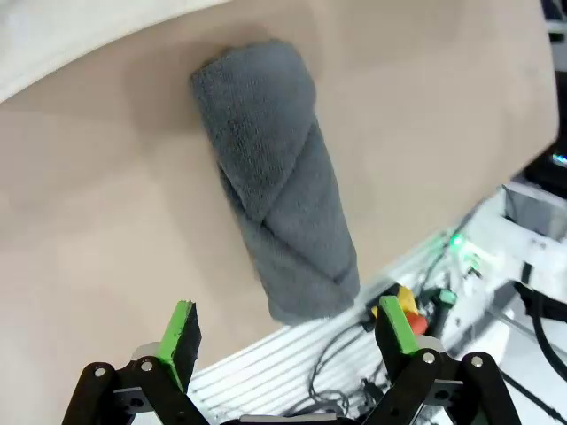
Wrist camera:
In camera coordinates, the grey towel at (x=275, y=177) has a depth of 19.8 centimetres.
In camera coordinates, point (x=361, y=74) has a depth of 26.5 centimetres.
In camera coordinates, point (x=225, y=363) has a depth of 47.7 centimetres.
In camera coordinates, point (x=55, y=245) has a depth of 21.3 centimetres.
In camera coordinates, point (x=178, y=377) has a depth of 9.7 centimetres.
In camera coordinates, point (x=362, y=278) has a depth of 33.6 centimetres.
